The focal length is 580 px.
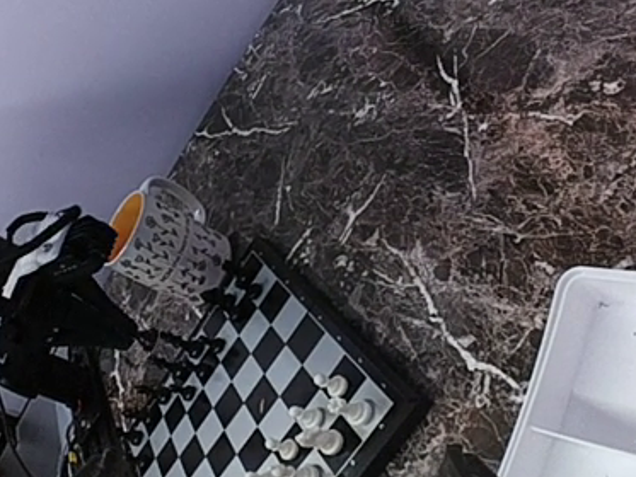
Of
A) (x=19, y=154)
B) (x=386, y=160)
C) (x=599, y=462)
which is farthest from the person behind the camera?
(x=19, y=154)

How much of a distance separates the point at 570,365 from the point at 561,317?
0.03 m

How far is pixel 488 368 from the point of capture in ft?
1.12

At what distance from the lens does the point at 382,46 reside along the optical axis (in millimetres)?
586

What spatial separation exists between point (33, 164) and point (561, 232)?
2.534 feet

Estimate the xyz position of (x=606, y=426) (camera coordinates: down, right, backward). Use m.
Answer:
(0.098, 0.148, -0.266)

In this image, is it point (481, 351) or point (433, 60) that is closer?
point (481, 351)

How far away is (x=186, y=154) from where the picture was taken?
2.879ft

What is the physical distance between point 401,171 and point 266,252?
0.504 feet

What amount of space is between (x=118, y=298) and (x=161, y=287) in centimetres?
27.2

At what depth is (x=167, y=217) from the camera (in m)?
0.58

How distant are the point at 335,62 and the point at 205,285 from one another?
0.951ft

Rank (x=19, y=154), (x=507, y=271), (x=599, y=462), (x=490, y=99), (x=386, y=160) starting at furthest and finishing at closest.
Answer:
(x=19, y=154)
(x=386, y=160)
(x=490, y=99)
(x=507, y=271)
(x=599, y=462)

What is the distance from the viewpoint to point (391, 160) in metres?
0.50

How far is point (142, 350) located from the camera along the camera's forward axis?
702mm

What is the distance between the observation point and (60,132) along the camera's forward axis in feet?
2.73

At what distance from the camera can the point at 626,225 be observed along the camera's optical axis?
30.9cm

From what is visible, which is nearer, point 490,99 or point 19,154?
point 490,99

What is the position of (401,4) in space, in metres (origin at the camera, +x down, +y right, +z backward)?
(-0.253, 0.094, -0.597)

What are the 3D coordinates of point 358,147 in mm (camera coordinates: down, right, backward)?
(-85, 39, -543)

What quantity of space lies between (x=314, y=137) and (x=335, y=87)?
2.56 inches

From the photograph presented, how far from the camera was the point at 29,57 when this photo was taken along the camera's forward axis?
77.4 cm

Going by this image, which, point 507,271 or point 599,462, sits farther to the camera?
point 507,271
